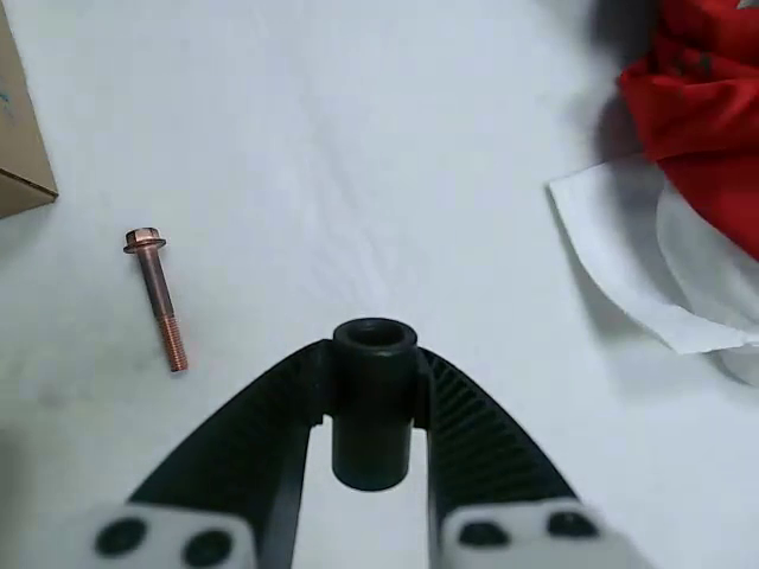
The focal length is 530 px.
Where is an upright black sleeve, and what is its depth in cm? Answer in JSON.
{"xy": [374, 402], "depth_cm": 12.5}
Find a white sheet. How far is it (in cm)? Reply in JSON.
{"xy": [629, 260], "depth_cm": 28.4}
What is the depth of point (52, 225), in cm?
28.5
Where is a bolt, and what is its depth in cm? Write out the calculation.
Position in the image: (157, 296)
Opposite edges: (141, 228), (162, 345)
Size in pixels = √((162 − 141)² + (345 − 228)²) = 119 px
Physical size ≈ 6.1 cm
Depth = focal length × physical size / size in pixels = 530 × 6.1 / 119 = 27.2 cm
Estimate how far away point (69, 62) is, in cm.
29.4
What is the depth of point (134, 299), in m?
0.280
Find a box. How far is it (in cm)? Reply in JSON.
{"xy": [19, 154], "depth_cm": 26.0}
